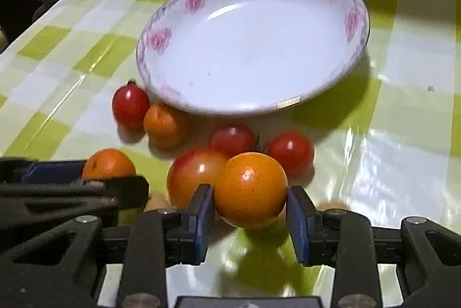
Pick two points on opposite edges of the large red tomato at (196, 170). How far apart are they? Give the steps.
Actual size: about 3.9 cm
Opposite edges: (168, 194), (219, 151)
Size in pixels = sqrt((219 - 168)^2 + (194 - 151)^2) = 67 px
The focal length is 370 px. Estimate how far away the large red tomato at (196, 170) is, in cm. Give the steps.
Distance = focal length * actual size / size in pixels = 370 * 3.9 / 67 = 21.5 cm
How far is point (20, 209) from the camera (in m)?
0.098
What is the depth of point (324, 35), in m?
0.295
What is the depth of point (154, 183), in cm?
24.5
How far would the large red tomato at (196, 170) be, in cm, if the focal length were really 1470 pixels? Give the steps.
Distance = focal length * actual size / size in pixels = 1470 * 3.9 / 67 = 85.6 cm
